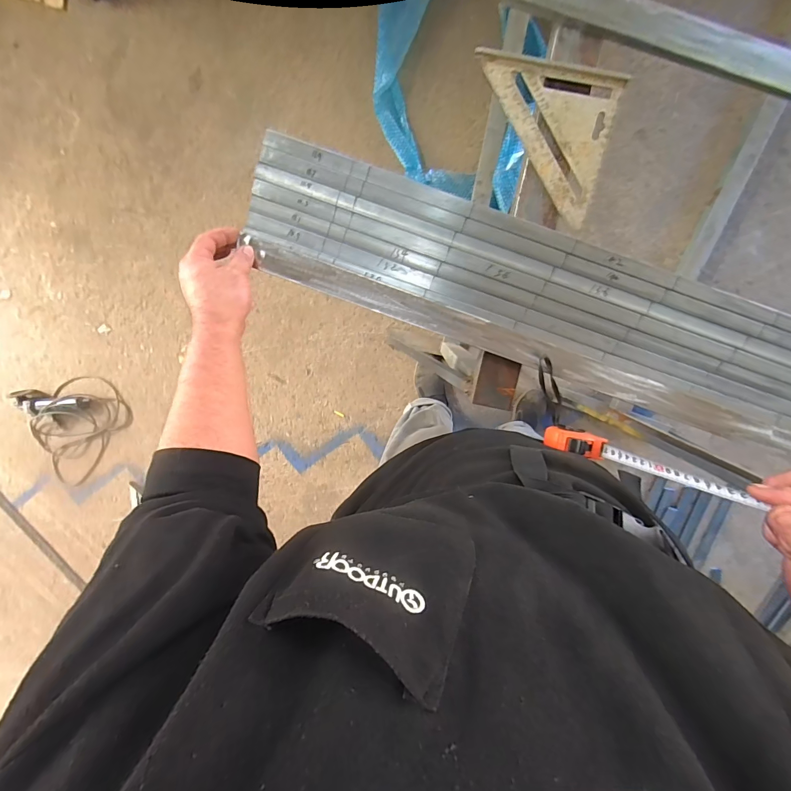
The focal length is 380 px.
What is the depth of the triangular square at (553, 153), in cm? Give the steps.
Edges: (619, 73), (571, 228)
True span ≈ 20.1 cm
Span in the image = √((619 - 571)² + (228 - 73)²) = 162 px
Distance from the camera = focal length · true span / span in the image = 380 · 20.1 / 162 = 47.1 cm
